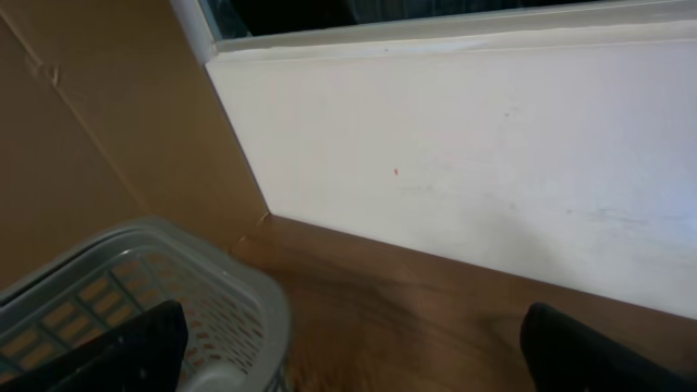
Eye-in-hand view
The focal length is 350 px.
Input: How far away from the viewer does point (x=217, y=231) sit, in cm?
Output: Maybe 71.5cm.
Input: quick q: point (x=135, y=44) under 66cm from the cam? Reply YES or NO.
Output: YES.
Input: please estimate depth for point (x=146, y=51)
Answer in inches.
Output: Its depth is about 21.3in.
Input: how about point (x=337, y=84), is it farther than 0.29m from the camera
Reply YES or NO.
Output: YES.
